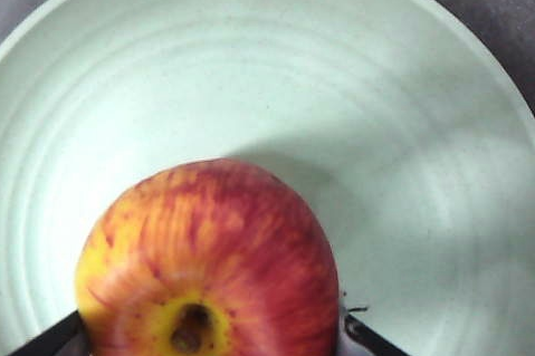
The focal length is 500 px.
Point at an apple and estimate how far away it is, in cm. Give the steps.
Pixel: (210, 295)
Edges: (90, 336), (333, 262)
Size in the image = √((333 − 90)² + (336 − 262)²) = 254 px
Actual size ≈ 5.8 cm
Distance = focal length × actual size ÷ size in the image = 500 × 5.8 ÷ 254 = 11.4 cm
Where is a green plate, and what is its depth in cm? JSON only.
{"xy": [405, 160], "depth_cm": 16.3}
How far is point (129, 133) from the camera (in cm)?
17.6
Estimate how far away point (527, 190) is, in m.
0.147
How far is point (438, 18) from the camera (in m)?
0.142
